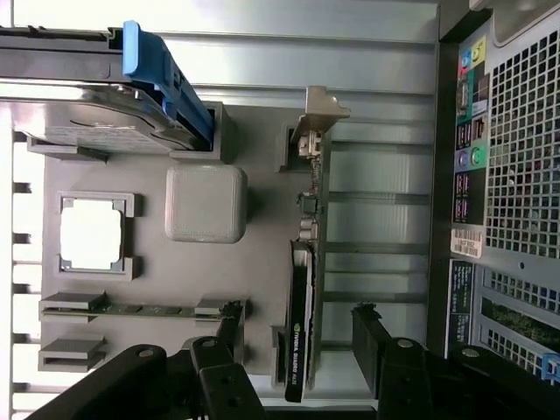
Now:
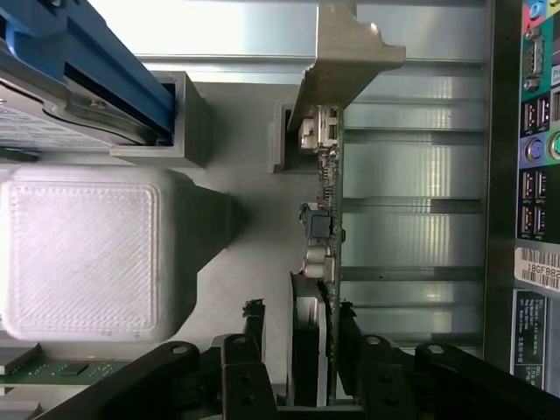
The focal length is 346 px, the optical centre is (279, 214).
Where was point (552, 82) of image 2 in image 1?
[472, 113]
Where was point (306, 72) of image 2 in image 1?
[301, 117]
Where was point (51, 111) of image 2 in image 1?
[153, 132]
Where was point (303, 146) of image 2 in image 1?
[300, 154]
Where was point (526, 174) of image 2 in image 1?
[458, 176]
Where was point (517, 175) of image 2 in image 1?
[453, 177]
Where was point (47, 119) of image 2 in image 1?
[148, 136]
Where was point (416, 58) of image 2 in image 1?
[385, 90]
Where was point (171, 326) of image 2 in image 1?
[239, 235]
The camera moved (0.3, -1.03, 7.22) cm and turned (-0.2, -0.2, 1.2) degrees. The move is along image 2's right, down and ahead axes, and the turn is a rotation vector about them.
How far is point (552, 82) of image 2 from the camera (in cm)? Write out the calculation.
In image 1: (472, 113)
Lens distortion: small
With the camera's turn undone = (472, 113) rotated by (0.2, 0.2, -1.2) degrees = (472, 107)
Disparity in x = 472 − 552 = -80 px
Pixels from centre = 472 − 279 = 193 px
Depth = (focal length × move right − pixels from centre × move ahead) ÷ disparity = (346 × 0.3 − 193 × 7.22) ÷ (-80) = (103.8 − 1393.46) ÷ (-80) = -1289.66 ÷ (-80) = 16.1 cm
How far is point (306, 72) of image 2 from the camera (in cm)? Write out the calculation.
In image 1: (301, 117)
Lens distortion: small
With the camera's turn undone = (301, 117) rotated by (0.2, 0.2, -1.2) degrees = (300, 115)
Disparity in y = 115 − 72 = 43 px
Pixels from centre = 115 − 214 = -99 px
Depth = (focal length × move down − pixels from centre × move ahead) ÷ disparity = (346 × (-1.03) − (-99) × 7.22) ÷ 43 = (-356.38 − (-714.78)) ÷ 43 = 358.4 ÷ 43 = 8.3 cm
